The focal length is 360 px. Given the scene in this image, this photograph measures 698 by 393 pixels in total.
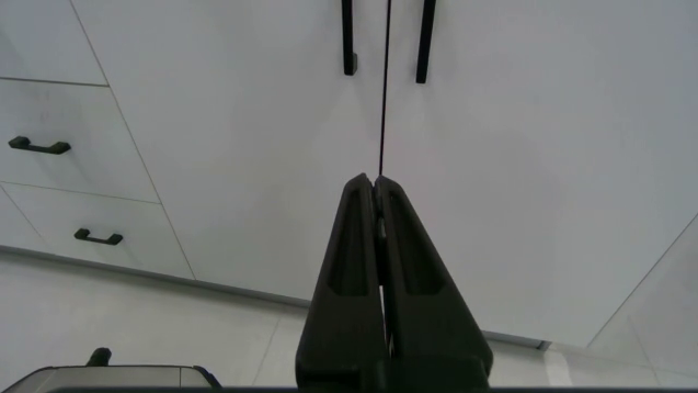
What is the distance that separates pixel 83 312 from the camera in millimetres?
823

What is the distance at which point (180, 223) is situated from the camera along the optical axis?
0.65 m

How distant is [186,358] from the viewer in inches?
29.10

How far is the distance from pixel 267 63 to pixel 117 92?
24.3cm

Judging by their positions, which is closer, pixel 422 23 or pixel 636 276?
pixel 422 23

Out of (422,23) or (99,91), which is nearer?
(422,23)

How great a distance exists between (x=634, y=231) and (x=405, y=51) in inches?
14.77

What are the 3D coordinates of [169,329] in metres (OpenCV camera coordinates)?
(-0.397, 0.295, 0.785)

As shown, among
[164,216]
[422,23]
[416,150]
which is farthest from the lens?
[164,216]

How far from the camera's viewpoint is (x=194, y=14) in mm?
406

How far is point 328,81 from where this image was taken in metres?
0.42

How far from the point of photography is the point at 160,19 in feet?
1.37

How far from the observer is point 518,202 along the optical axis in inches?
18.30

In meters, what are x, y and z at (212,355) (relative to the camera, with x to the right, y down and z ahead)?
(-0.285, 0.332, 0.741)

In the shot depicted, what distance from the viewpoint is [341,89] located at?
42.5 centimetres

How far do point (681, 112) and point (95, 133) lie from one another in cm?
76.4

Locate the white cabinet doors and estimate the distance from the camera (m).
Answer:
(525, 164), 0.429 m

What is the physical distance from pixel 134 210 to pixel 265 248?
25.9cm
